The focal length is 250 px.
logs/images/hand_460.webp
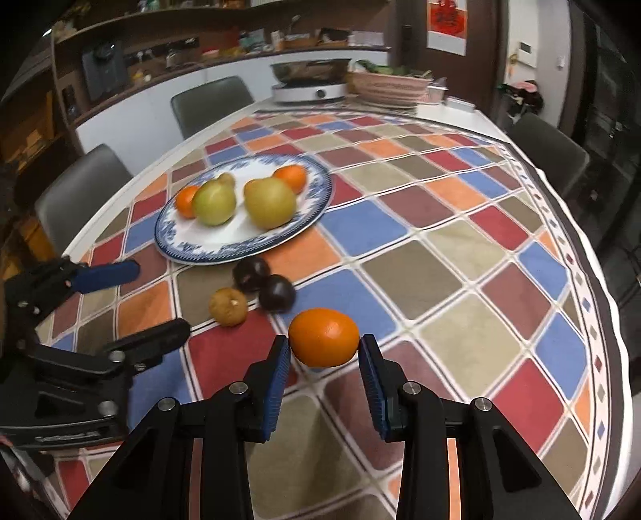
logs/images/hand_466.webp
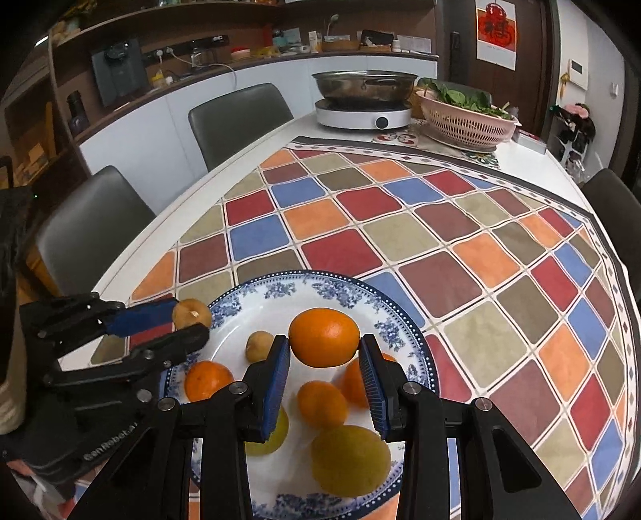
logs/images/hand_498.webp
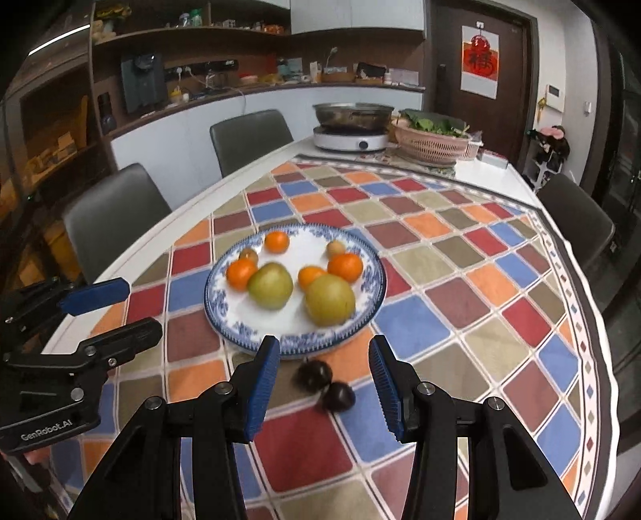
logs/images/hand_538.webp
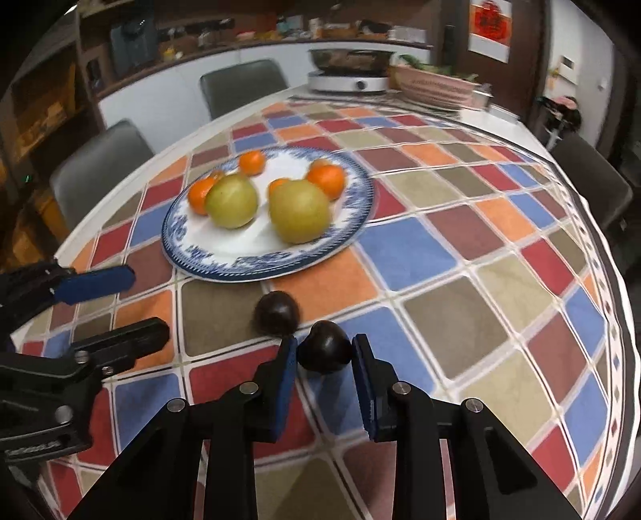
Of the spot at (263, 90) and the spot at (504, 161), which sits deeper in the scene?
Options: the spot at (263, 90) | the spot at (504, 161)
the spot at (263, 90)
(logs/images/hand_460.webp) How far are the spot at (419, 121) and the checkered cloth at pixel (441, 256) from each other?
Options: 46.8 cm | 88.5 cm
46.8 cm
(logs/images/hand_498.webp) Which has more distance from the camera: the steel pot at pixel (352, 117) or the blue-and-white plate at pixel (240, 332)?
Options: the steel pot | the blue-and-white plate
the steel pot
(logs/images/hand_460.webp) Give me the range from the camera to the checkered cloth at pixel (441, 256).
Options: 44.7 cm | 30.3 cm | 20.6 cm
20.6 cm
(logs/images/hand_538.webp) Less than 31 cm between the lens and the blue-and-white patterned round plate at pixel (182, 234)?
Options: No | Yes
Yes
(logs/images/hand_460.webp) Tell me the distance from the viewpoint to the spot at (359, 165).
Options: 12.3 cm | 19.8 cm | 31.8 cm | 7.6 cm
31.8 cm
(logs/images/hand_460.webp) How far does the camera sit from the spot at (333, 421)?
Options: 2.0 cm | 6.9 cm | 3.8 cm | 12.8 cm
12.8 cm
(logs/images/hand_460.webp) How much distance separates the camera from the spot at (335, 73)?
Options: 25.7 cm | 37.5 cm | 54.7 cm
54.7 cm
